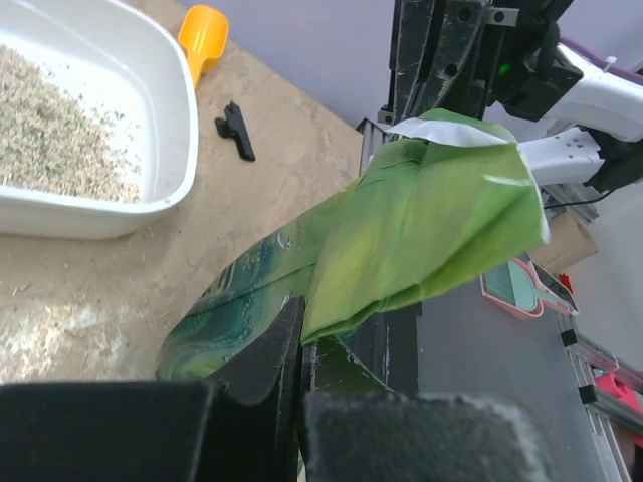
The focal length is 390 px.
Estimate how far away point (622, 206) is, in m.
2.651
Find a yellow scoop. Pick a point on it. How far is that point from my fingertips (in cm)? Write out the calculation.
Where the fingertips would meet: at (306, 309), depth ≈ 14.8 cm
Yellow scoop: at (204, 29), depth ≈ 52.3 cm
Forward = object depth − fingertip depth = 52.3 − 14.8 = 37.5 cm
Right of the fingertips ≈ -15.8 cm
Down from the fingertips ≈ -31.4 cm
Straight-line distance = √(forward² + right² + down²) = √(37.5² + (-15.8)² + (-31.4)²) = 51.4 cm
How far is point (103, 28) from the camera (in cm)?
41.2
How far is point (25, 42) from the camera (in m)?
0.397
